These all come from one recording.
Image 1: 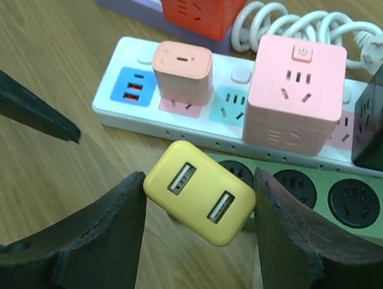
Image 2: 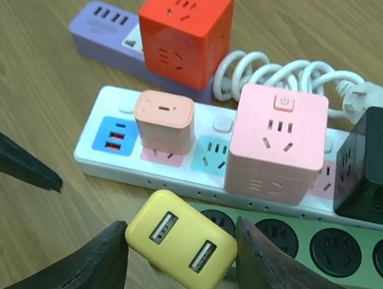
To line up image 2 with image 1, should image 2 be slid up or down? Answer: up
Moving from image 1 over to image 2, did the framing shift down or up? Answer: up
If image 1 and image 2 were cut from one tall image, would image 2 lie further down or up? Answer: up
